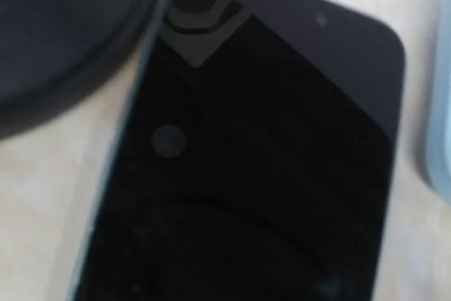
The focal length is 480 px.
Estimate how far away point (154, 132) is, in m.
0.11
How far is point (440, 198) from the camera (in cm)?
13.4
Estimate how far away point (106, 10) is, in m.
0.11
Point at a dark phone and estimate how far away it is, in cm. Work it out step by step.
Location: (244, 185)
Endpoints: (115, 154), (388, 198)
Apparent size = √((388 − 115)² + (198 − 154)²) = 277 px
Real size ≈ 7.0 cm
Distance from the camera = focal length × real size ÷ apparent size = 480 × 7.0 ÷ 277 = 12.1 cm
